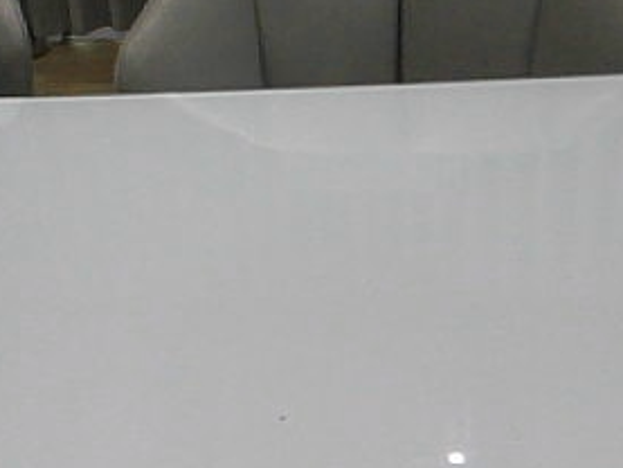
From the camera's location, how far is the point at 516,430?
440mm

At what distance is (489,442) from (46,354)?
212mm

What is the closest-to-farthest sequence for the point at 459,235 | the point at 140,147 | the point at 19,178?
the point at 459,235 < the point at 19,178 < the point at 140,147

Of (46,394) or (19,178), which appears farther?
(19,178)

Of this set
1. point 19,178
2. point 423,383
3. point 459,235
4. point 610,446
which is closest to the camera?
point 610,446

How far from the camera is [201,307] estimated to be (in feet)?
1.80

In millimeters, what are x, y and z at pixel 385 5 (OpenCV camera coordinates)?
(67, -208, 1045)

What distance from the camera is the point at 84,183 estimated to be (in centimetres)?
71.9

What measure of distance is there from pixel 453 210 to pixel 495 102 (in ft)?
0.68

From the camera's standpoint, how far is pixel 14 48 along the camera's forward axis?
107.8 cm

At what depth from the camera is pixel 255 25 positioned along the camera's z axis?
103.1cm

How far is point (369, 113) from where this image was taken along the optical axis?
821 mm

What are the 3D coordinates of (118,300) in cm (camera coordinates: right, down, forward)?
(-9.9, 3.4, 56.1)

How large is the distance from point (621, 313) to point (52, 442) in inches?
10.55

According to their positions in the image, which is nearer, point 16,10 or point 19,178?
point 19,178

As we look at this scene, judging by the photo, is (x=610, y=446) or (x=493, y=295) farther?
(x=493, y=295)

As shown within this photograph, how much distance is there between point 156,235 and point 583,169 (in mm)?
267

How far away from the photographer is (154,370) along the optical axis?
0.50 m

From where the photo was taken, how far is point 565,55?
95.7cm

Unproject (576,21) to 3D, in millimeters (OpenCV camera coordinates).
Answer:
(219, -174, 949)

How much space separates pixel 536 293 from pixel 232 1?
1.834ft

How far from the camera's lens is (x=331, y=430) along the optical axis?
44.5 cm

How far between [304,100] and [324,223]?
0.24 metres
